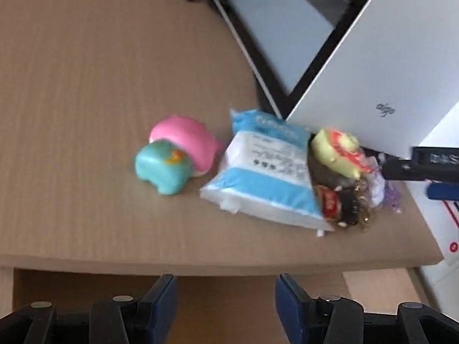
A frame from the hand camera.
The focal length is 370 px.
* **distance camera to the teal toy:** 0.231 metres.
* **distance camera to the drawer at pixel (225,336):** 0.338 metres.
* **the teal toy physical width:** 0.036 metres.
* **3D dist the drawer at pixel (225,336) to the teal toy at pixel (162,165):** 0.191 metres.
